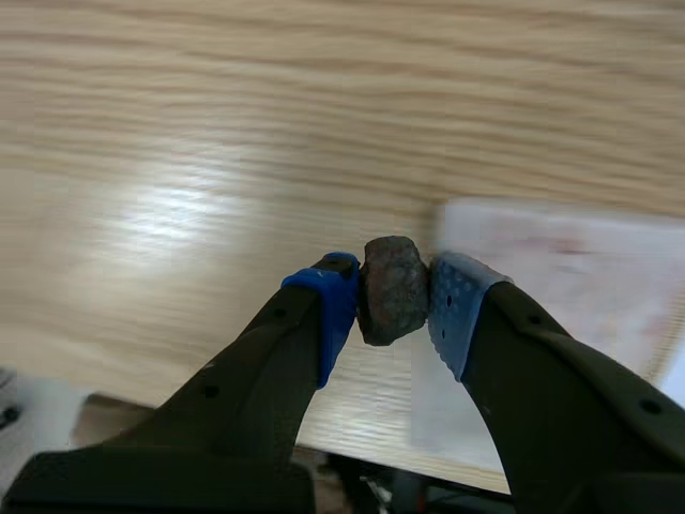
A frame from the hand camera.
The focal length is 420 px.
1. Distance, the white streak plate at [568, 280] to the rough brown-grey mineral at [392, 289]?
0.047 metres
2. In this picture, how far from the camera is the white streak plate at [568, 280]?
0.107 metres
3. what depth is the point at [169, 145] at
0.128 metres
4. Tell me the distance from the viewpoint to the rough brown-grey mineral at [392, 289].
0.126 metres
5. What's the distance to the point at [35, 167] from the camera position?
0.146 metres
